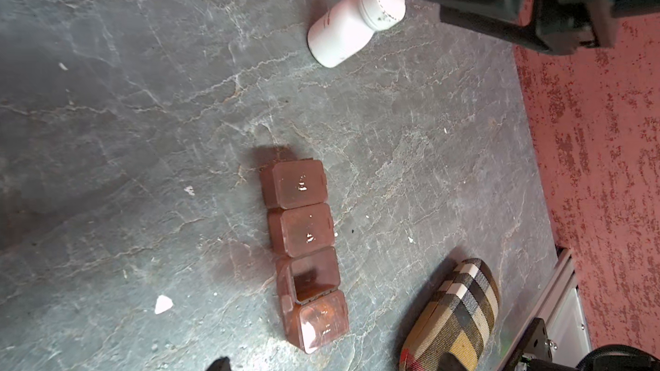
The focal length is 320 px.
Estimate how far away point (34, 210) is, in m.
0.142
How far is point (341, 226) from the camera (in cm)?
25.7
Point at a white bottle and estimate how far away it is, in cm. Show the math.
Position in the image: (367, 12)
Endpoints: (339, 3), (369, 39)
Size in the image = sqrt((369 - 339)**2 + (39 - 3)**2) = 47 px
Physical size ~ 3.1 cm
Distance from the camera = focal length * physical size / size in the image = 320 * 3.1 / 47 = 21.1 cm
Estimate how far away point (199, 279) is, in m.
0.183
